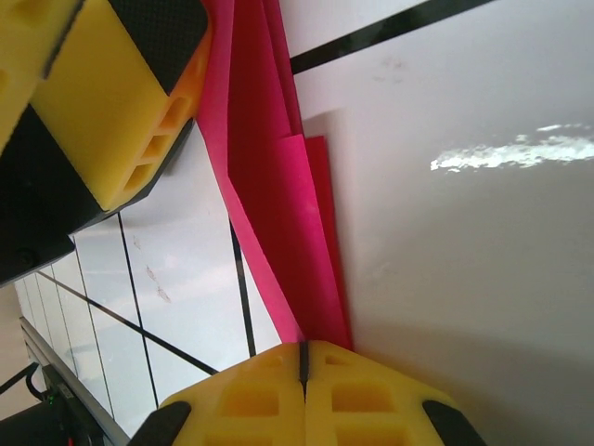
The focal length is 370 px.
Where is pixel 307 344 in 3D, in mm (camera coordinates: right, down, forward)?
(3, 28, 87)

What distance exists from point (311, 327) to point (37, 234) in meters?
0.082

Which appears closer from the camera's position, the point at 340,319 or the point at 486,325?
the point at 486,325

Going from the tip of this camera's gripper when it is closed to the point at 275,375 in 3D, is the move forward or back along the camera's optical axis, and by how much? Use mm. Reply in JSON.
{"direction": "back", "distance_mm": 21}

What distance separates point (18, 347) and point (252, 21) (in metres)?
0.749

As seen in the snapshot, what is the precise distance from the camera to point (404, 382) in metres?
0.068

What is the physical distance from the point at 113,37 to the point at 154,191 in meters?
0.072

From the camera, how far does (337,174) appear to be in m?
0.084

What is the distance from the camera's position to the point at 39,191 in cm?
10.8

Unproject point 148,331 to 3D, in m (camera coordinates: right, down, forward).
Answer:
(-0.078, 0.055, 0.191)

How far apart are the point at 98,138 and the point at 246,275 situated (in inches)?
2.27

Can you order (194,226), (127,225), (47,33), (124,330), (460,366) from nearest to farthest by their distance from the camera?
(47,33)
(460,366)
(194,226)
(127,225)
(124,330)

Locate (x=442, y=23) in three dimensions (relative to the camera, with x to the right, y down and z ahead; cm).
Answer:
(2.5, -3.5, 6.2)

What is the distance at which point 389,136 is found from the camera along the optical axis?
7.3cm

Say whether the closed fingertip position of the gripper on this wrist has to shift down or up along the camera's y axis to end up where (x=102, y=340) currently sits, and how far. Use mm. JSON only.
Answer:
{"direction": "down", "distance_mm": 47}

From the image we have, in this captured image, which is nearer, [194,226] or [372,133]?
[372,133]

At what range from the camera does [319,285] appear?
9.2 centimetres

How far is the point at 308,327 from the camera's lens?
97 mm

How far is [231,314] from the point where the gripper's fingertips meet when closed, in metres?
0.044

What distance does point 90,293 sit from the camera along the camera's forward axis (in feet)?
0.843

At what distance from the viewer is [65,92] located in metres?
0.096

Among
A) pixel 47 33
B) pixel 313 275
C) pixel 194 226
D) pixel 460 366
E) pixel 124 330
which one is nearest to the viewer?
pixel 47 33

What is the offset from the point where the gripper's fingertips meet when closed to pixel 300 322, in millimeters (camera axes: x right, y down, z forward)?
(-1, -9, 4)

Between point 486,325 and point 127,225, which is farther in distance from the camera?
point 127,225

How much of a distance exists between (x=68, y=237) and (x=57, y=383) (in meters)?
0.404

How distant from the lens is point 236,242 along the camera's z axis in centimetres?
11.8
